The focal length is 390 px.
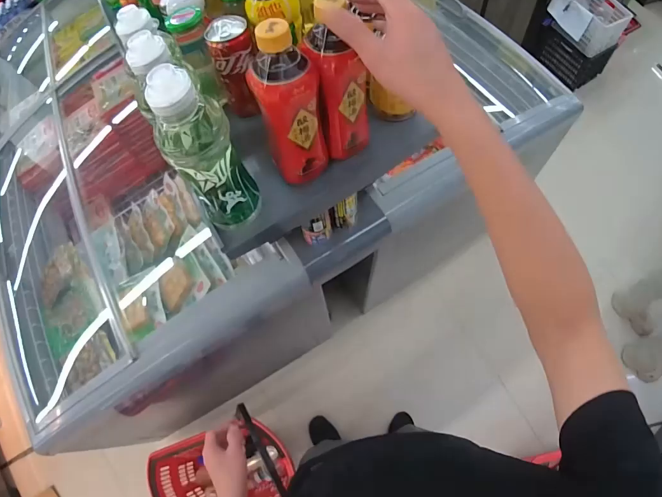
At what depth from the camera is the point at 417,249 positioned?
1.444 meters

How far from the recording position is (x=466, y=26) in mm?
1073

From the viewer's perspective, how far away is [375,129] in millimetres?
484

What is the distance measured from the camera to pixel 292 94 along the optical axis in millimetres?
335

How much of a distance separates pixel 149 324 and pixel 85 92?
1.210 meters

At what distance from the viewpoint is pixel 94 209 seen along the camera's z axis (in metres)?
1.435

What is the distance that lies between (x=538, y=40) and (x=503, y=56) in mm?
1267

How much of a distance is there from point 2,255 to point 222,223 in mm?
887

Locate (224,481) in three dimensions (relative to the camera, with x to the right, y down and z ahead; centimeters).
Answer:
(-14.6, 32.9, 46.6)

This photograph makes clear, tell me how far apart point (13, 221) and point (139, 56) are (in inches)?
43.73

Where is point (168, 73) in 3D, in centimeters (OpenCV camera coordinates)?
(-12.4, -13.7, 26.3)

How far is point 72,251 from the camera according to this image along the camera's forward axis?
37.95 inches

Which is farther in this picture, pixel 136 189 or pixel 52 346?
pixel 136 189

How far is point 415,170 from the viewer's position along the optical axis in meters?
0.850

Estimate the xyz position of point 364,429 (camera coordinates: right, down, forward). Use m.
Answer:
(0.131, 0.672, 1.343)

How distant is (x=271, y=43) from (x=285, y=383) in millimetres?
1286

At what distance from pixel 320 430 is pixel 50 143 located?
1.482m

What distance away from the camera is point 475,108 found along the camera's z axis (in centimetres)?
27.3

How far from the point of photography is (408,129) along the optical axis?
0.502 m
